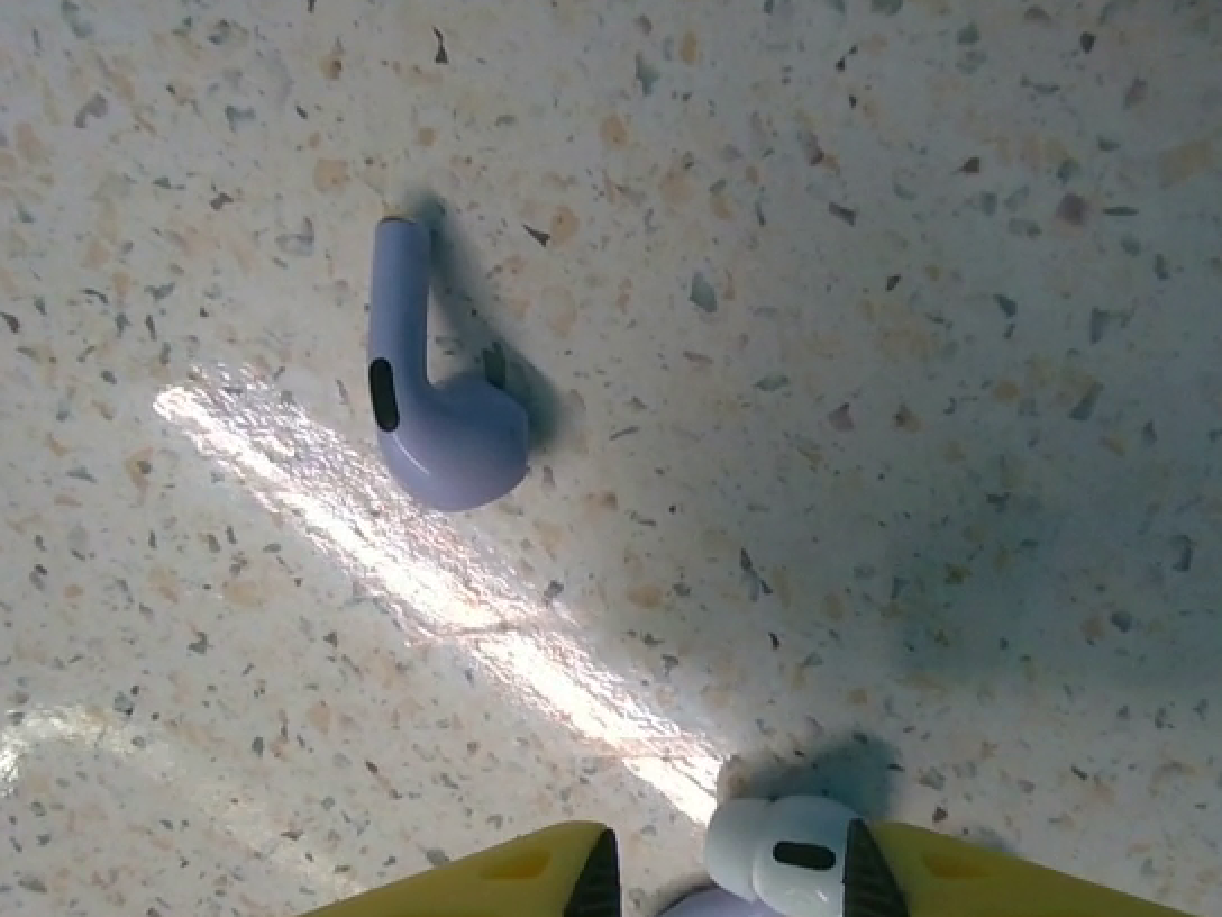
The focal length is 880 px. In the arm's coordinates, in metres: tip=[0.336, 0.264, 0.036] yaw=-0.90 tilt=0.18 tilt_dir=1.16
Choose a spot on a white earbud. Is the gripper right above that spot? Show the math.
White earbud: at (782, 855)
Where the gripper would land: (746, 738)
Gap right in the image ≈ 0.005 m
Gap up in the image ≈ -0.010 m
Image right, in the arm's axes = (cos(yaw), sin(yaw)) = (cos(-0.90), sin(-0.90)) = (0.622, -0.783)
Image up, in the arm's axes = (-sin(yaw), cos(yaw)) = (0.783, 0.622)
Move = gap right * image right + gap up * image up = 0.005 * (0.622, -0.783) + (-0.010) * (0.783, 0.622) = (-0.005, -0.010) m
Target = tip + move = (0.336, 0.264) + (-0.005, -0.010) = (0.331, 0.254) m
Length of the move = sqrt((-0.005)^2 + (-0.010)^2) = 0.011 m
Lined up (within 0.02 m)? 0.011 < 0.02, so yes
